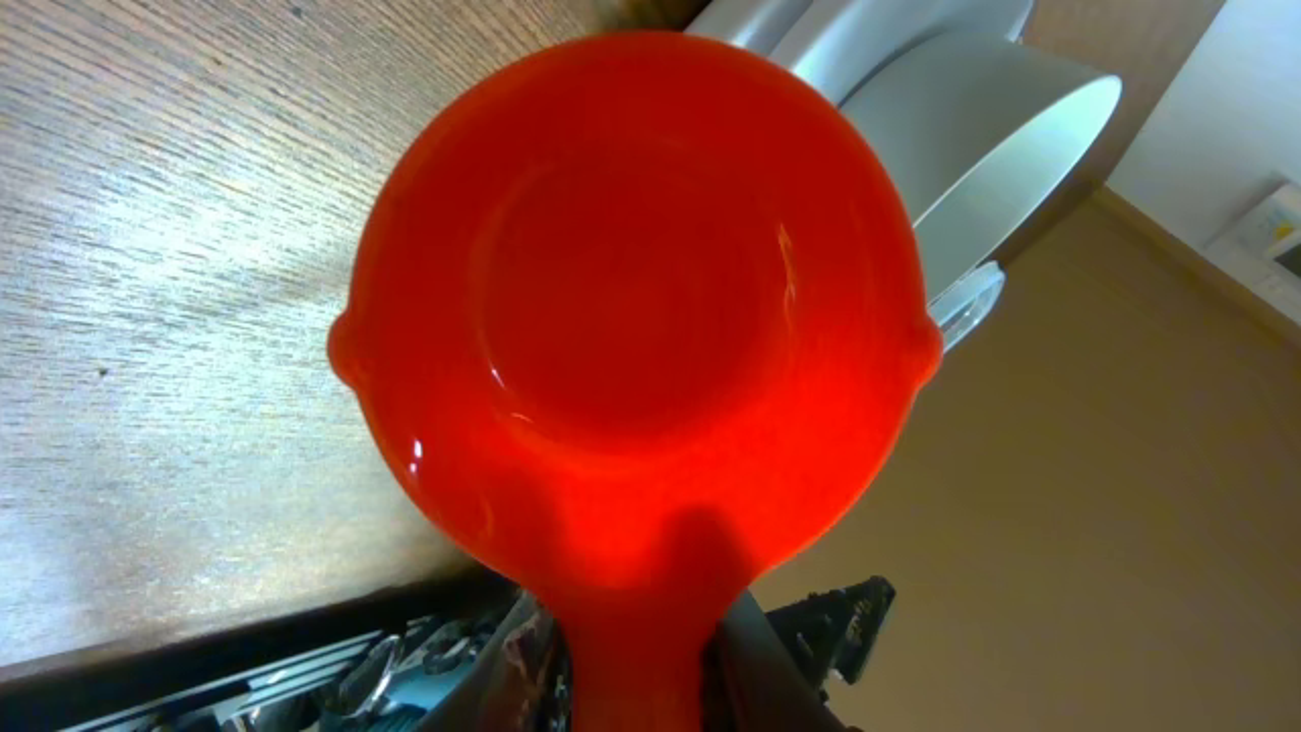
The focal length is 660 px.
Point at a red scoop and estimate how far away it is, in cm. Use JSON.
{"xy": [635, 338], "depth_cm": 9.7}
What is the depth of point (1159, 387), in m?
0.799
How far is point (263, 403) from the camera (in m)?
0.207
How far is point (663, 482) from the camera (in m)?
0.096
